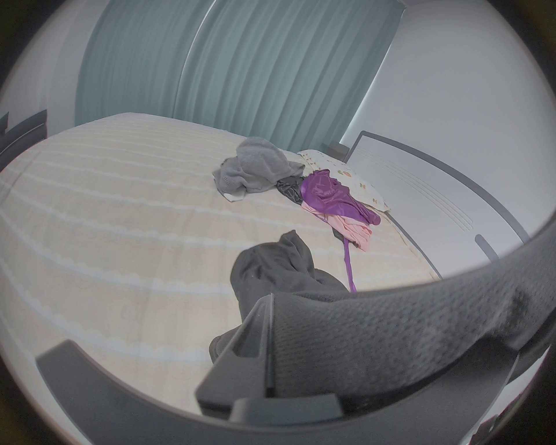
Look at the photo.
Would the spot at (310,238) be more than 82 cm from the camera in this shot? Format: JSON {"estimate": false}
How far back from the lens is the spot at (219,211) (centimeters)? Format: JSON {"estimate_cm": 28.3}
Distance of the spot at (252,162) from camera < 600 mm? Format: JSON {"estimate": true}
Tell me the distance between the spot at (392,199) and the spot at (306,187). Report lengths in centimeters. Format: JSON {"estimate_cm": 70.1}
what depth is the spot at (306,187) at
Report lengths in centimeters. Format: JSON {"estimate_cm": 44.5}
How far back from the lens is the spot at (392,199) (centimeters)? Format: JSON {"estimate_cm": 77.6}
